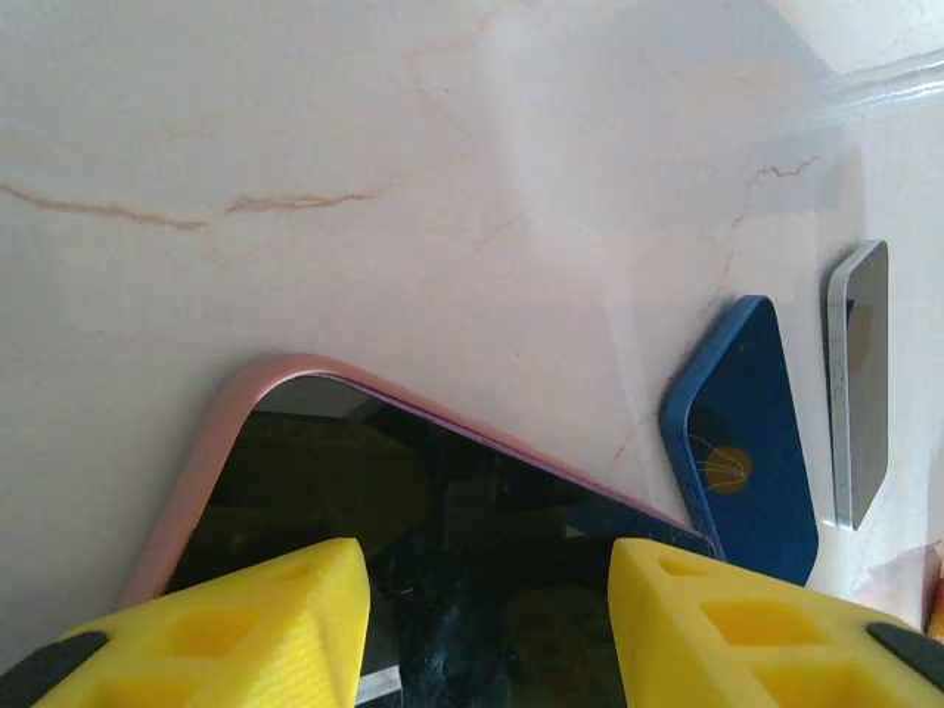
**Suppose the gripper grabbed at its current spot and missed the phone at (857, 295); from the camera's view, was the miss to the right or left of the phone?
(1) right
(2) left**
(2)

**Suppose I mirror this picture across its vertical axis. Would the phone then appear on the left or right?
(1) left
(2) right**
(1)

